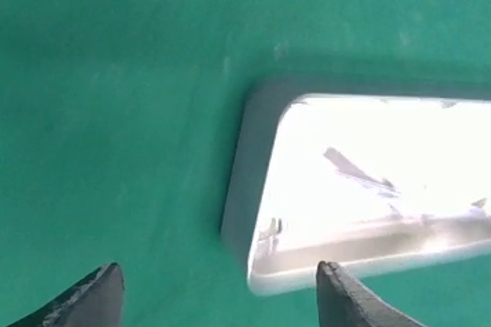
- L/R offset to the green cloth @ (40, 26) from the tips?
- left: 59mm
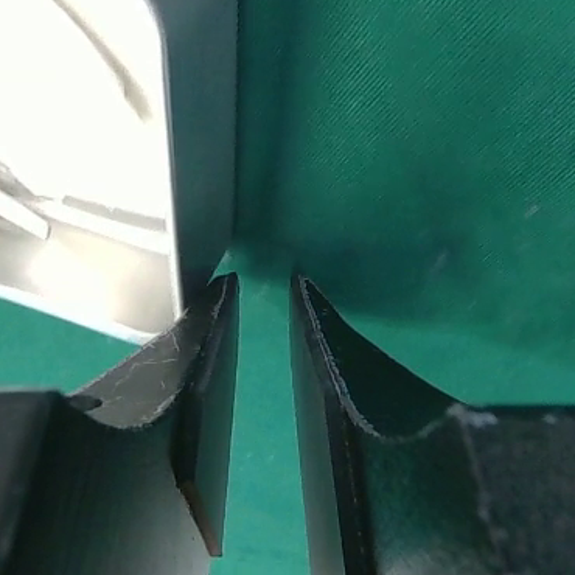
- L/R offset to the green cloth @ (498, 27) from the tips?
- right: 38mm
